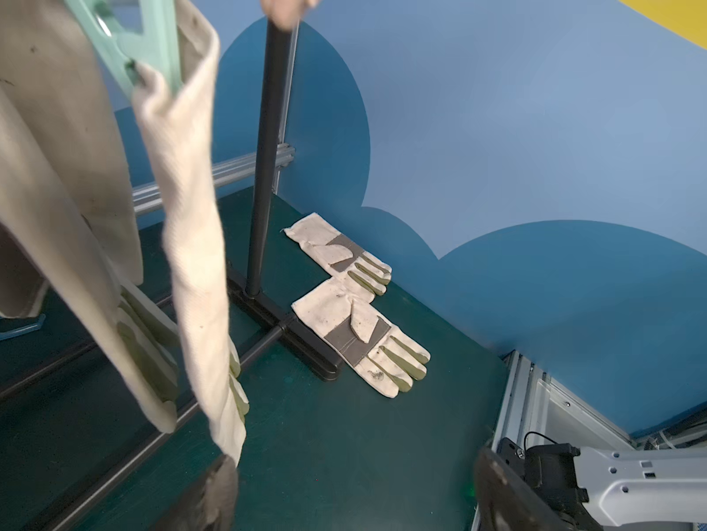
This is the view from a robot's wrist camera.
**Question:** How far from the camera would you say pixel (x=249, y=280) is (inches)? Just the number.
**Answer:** 18.6

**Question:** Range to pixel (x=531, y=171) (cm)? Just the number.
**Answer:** 49.3

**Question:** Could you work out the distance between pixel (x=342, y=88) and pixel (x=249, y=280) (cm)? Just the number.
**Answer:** 39.3

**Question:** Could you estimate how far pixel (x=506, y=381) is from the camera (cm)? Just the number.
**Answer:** 58.6

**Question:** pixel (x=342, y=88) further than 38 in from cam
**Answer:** no

